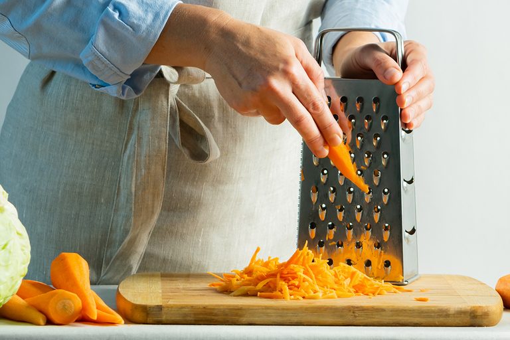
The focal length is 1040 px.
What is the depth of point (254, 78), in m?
0.956
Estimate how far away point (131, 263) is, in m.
1.179
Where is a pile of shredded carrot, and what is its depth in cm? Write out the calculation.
Position in the image: (300, 279)
Edges: (210, 273), (406, 289)
Span in pixels = √((406 - 210)² + (289 - 273)²) = 197 px
Actual span ≈ 18.3 cm
Distance = focal length × actual span / span in pixels = 1040 × 18.3 / 197 = 96.6 cm
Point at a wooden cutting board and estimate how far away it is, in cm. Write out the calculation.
Position in the image: (348, 310)
Edges: (117, 302), (502, 307)
Span in pixels = √((502 - 117)² + (307 - 302)²) = 385 px
Actual span ≈ 34.0 cm
Distance = focal length × actual span / span in pixels = 1040 × 34.0 / 385 = 91.8 cm
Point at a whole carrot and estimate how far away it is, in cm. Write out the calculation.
Position in the image: (74, 279)
Edges: (60, 254), (96, 317)
Span in pixels = √((96 - 60)² + (317 - 254)²) = 73 px
Actual span ≈ 6.6 cm
Distance = focal length × actual span / span in pixels = 1040 × 6.6 / 73 = 94.0 cm
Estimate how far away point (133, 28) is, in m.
0.978
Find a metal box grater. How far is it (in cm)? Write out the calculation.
Position in the image: (381, 169)
Edges: (359, 30), (365, 273)
Span in pixels = √((365 - 359)² + (273 - 30)²) = 243 px
Actual span ≈ 25.4 cm
Distance = focal length × actual span / span in pixels = 1040 × 25.4 / 243 = 108.7 cm
